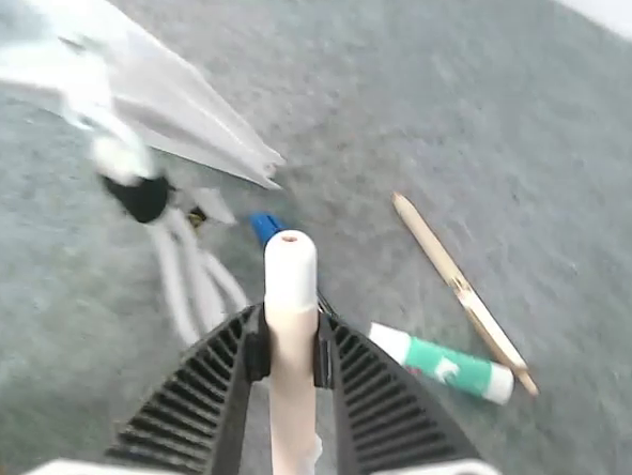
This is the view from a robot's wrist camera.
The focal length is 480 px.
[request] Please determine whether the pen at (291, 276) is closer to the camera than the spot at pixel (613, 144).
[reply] Yes
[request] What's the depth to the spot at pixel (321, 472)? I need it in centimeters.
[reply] 26.0 cm
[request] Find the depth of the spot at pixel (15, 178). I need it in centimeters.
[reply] 32.4 cm
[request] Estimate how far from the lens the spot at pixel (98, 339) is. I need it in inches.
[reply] 11.1 in
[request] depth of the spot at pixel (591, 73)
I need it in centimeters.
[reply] 37.8 cm
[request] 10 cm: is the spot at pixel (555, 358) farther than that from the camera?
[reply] Yes
